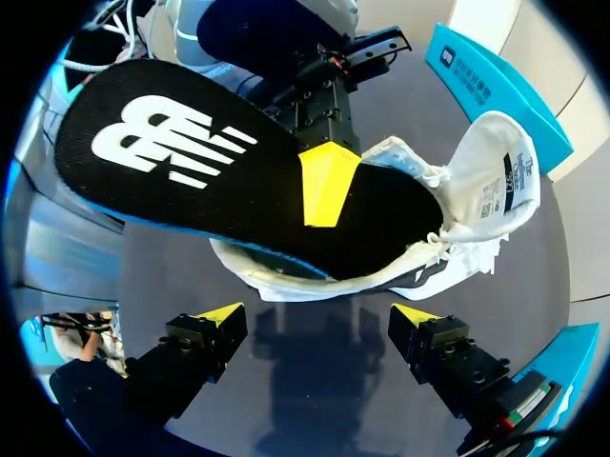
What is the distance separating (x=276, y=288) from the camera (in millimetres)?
115

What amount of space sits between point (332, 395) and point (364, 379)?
40 mm

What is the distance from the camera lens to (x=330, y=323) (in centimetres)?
18.8

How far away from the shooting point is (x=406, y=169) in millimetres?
110

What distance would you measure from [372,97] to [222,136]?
320 mm

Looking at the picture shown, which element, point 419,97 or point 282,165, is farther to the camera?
point 419,97

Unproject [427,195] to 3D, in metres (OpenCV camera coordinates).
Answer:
(0.075, -0.027, 0.121)

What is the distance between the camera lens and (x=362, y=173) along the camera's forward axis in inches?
4.20

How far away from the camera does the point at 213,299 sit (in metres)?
0.19

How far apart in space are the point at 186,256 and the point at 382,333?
0.24m

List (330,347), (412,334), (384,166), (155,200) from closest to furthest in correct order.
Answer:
(155,200) < (412,334) < (384,166) < (330,347)

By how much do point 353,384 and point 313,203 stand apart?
0.20m

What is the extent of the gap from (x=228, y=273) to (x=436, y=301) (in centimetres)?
23.4

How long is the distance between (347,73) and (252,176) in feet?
0.26

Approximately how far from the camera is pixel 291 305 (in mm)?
193

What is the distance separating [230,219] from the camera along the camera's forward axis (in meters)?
0.07

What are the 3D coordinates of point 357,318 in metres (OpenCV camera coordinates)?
(0.040, 0.085, 0.188)

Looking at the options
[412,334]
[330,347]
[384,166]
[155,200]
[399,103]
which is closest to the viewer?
[155,200]

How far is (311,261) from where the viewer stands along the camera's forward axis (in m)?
0.10

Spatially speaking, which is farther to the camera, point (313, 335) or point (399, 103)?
point (399, 103)

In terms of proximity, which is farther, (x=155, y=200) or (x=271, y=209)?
(x=271, y=209)

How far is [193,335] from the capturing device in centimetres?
5.8

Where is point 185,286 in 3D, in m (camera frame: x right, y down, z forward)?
(-0.159, 0.062, 0.197)
